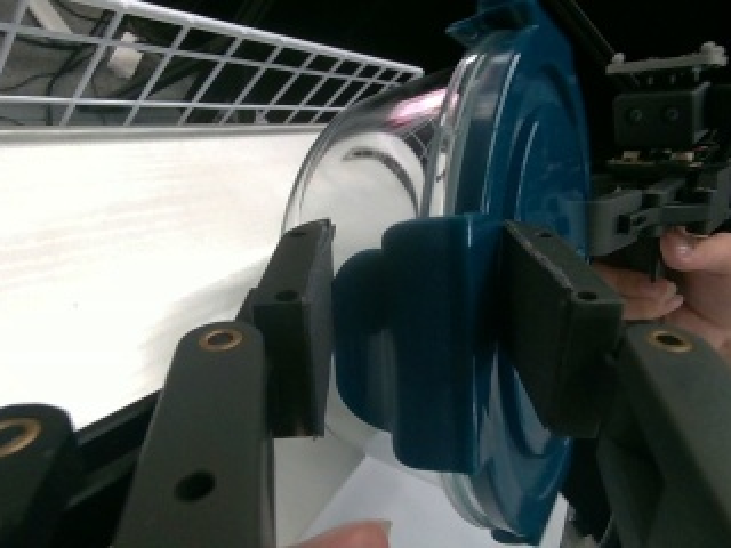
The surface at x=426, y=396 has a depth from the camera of 10.0 cm.
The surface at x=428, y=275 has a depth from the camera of 9.4 cm.
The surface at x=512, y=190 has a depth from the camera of 12.7 cm.
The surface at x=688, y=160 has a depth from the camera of 25.1 cm.
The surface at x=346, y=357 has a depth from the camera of 11.5 cm.
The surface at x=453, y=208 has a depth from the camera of 10.4 cm.
